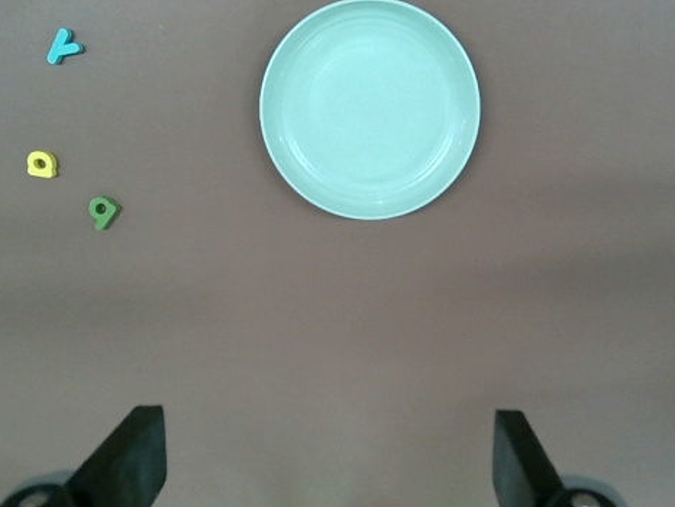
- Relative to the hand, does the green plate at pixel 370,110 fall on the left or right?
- Right
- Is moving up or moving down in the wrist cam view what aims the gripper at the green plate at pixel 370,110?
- Up
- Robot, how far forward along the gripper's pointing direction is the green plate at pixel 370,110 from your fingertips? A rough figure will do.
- Approximately 0.38 metres
